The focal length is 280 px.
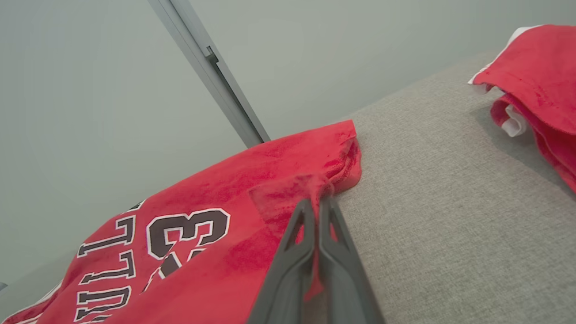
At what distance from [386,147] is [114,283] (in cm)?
27.9

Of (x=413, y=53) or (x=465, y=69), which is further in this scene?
(x=413, y=53)

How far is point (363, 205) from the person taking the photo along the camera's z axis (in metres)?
0.211

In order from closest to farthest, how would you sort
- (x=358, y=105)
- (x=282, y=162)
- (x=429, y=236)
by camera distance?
(x=429, y=236) → (x=282, y=162) → (x=358, y=105)

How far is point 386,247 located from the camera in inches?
6.73

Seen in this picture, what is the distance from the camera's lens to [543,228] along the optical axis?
135 millimetres

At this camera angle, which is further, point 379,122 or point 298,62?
point 298,62

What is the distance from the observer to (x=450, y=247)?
152 mm

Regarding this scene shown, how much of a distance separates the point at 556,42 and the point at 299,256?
0.233m

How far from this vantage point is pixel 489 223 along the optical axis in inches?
5.97

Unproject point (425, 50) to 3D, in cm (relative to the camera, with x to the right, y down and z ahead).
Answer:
(30.7, -25.0, 63.1)

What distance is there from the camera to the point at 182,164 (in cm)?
75.1

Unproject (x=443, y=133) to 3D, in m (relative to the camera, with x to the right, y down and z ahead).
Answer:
(0.134, -0.025, 0.239)

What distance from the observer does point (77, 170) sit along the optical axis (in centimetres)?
74.7

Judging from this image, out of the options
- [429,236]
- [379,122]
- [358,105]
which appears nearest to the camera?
[429,236]

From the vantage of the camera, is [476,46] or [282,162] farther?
[476,46]

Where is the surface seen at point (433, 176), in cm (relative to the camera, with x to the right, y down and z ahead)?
(10.7, 1.1, 20.2)

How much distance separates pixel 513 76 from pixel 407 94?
18.6 cm

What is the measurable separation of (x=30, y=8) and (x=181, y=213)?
598 mm

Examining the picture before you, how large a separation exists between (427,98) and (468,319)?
0.250 metres

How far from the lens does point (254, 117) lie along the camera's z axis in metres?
0.703

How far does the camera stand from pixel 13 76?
63.4cm

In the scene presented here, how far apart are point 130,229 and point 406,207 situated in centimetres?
24.8
